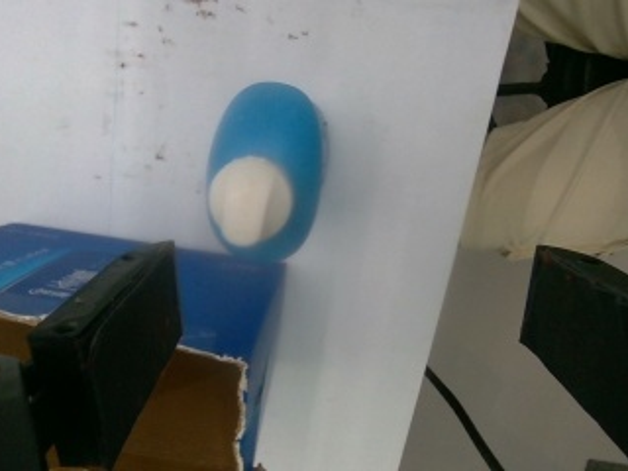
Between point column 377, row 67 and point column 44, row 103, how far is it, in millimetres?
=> 277 mm
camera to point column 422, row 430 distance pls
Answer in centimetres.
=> 108.6 cm
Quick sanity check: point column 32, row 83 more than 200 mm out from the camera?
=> yes
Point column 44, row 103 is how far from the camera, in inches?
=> 13.7 in
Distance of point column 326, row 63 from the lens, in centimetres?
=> 33.5 cm
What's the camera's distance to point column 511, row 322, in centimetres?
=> 103.4 cm
